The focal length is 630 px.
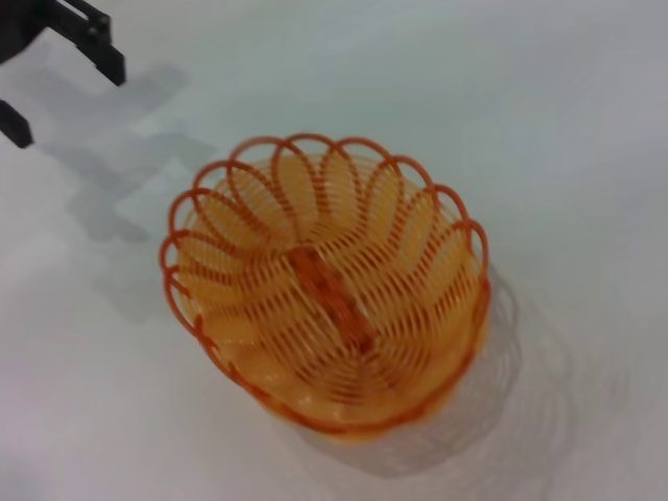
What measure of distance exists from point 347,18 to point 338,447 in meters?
0.396

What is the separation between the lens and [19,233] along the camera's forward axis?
421 mm

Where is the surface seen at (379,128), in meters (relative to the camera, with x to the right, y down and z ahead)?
(0.027, -0.086, 0.441)

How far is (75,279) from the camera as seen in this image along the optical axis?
1.260 feet

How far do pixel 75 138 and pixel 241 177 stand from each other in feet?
0.694

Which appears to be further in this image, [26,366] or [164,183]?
[164,183]

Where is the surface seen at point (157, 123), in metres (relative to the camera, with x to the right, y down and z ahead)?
(-0.141, -0.098, 0.486)

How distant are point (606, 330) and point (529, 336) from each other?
0.036 m

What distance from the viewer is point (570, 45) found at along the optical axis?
0.476 m

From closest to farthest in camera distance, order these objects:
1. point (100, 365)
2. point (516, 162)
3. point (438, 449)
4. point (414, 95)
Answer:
point (438, 449) < point (100, 365) < point (516, 162) < point (414, 95)

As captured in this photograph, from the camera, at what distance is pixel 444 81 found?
46.9cm

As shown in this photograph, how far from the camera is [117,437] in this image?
30.7cm

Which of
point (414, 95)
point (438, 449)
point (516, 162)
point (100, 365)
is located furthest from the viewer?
point (414, 95)

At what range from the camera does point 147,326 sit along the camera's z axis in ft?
1.152

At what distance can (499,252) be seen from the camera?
13.78 inches

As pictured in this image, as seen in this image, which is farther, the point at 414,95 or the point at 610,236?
the point at 414,95

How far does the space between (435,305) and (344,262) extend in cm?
5.4

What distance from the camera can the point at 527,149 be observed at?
404 millimetres

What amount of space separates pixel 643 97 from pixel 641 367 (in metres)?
0.214

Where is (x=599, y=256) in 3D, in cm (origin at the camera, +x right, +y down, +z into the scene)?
(13.7, 0.2, 33.8)

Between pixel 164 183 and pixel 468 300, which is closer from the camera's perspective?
pixel 468 300

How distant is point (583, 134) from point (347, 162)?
0.552ft

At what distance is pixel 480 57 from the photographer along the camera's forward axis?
482mm
